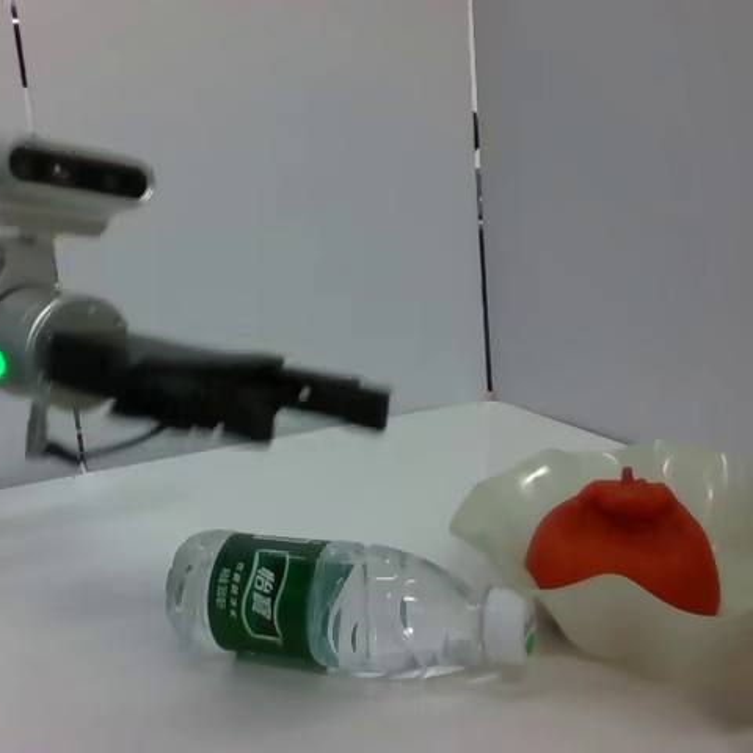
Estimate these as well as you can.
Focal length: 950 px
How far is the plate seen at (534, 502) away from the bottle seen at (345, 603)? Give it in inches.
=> 6.4 inches
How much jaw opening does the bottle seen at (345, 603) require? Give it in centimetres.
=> 6.3 centimetres
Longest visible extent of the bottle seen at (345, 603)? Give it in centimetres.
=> 18.4 centimetres
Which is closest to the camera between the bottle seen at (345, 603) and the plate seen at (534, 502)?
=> the bottle
